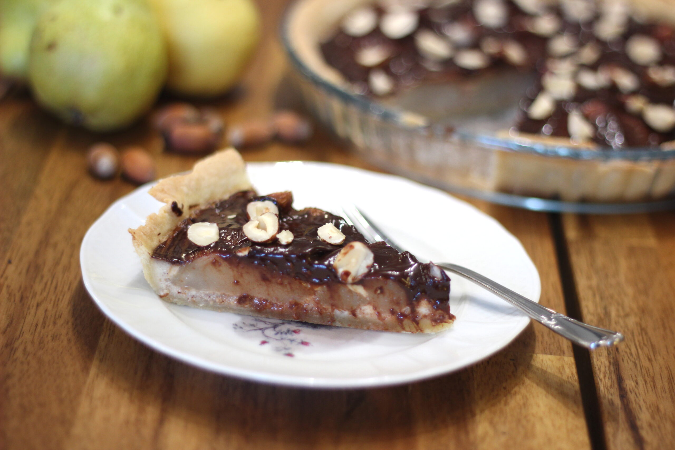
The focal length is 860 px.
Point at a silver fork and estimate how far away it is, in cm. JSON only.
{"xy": [505, 293], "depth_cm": 34.8}
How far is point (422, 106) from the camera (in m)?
0.587
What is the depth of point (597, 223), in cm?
45.7
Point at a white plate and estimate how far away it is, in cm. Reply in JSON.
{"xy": [322, 344], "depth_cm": 34.4}
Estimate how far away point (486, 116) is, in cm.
62.5
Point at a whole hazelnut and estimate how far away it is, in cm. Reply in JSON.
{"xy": [192, 138], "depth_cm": 48.9}
